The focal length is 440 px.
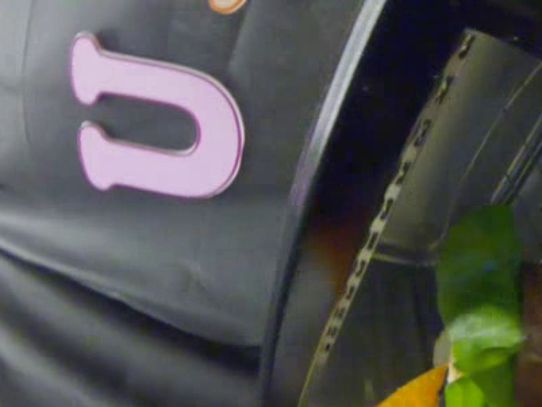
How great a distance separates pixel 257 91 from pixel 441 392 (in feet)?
1.791

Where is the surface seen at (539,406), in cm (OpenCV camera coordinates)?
(6.0, 6.1, 8.5)

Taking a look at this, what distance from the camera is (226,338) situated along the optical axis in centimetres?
98.4

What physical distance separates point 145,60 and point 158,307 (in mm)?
594

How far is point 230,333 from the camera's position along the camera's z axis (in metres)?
0.974

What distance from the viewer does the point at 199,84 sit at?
0.604 meters

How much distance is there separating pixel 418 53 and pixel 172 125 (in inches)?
24.77

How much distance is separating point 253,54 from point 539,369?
1.807 feet

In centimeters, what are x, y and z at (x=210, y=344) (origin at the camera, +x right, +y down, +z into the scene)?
(-15.9, 33.1, 92.3)

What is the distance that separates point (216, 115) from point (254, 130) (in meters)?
0.062

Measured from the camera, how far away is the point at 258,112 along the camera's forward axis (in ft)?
2.026

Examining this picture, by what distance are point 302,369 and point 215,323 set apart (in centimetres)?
86.9

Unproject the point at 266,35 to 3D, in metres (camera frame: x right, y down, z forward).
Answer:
(-0.024, -0.237, 0.541)

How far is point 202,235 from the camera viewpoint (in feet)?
2.611

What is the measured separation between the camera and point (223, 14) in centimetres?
53.1

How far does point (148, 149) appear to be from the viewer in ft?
2.280

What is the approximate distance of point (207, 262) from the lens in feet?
2.745

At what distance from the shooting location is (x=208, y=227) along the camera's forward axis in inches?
30.64
